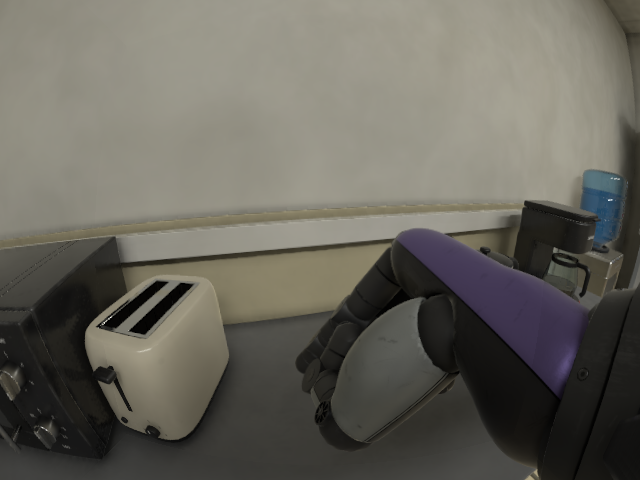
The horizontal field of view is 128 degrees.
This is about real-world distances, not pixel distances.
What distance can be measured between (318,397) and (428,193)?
2.364 feet

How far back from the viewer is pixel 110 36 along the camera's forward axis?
41.4cm

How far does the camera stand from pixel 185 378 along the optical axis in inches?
13.90

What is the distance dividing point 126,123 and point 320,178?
475 mm

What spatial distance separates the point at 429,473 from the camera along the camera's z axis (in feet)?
0.967

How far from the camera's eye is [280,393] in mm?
472

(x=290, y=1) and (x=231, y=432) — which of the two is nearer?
(x=231, y=432)

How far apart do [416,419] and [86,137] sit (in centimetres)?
88.0

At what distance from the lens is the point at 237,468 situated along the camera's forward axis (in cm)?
31.0

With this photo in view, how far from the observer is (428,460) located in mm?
317

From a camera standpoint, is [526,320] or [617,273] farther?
[617,273]

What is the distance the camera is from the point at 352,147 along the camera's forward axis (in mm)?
671

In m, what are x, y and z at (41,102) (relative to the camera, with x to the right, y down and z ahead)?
(-0.669, -0.330, 0.395)

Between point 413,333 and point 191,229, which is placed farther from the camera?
point 191,229

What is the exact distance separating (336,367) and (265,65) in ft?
2.030

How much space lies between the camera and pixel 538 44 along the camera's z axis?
768mm

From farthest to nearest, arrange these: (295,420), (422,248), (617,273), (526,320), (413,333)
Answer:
(617,273)
(295,420)
(422,248)
(413,333)
(526,320)

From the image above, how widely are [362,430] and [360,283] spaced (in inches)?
4.88

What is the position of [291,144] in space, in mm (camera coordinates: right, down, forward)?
(-65, -218, 627)

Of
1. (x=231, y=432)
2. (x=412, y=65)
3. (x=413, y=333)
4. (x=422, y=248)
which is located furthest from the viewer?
(x=412, y=65)

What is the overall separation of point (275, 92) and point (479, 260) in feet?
1.964

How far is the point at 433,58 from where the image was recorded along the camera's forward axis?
0.663m

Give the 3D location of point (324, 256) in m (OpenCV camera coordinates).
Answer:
(0.011, 0.041, 0.714)
